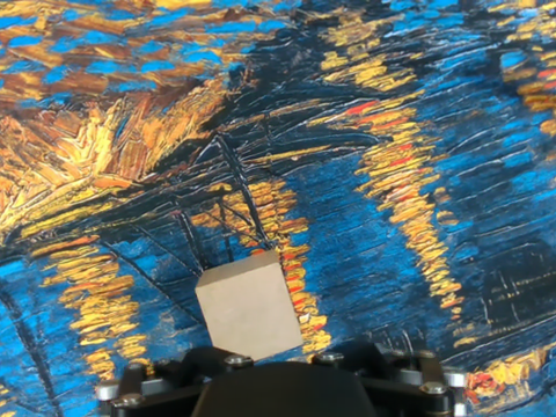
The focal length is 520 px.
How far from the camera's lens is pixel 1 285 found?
0.396m

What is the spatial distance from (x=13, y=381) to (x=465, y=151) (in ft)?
1.286

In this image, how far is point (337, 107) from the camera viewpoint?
40.2 cm

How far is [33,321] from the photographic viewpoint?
0.403 metres

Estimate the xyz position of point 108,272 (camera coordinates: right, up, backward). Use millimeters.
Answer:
(-129, -49, -399)

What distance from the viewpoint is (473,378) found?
421 millimetres

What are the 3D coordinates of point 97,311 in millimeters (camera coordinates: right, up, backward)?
(-138, -79, -404)

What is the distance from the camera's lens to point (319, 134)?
0.402 metres

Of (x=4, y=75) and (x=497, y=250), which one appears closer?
(x=4, y=75)

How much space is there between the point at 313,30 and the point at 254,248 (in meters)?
0.171

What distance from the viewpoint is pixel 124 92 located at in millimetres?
393

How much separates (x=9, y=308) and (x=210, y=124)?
8.12 inches

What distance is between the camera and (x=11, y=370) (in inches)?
15.88

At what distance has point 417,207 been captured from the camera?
0.410 meters

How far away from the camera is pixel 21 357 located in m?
0.403

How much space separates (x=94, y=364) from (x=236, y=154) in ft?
0.643

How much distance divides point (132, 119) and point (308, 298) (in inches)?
7.55

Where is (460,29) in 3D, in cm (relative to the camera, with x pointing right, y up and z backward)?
(13.8, 13.5, -39.7)
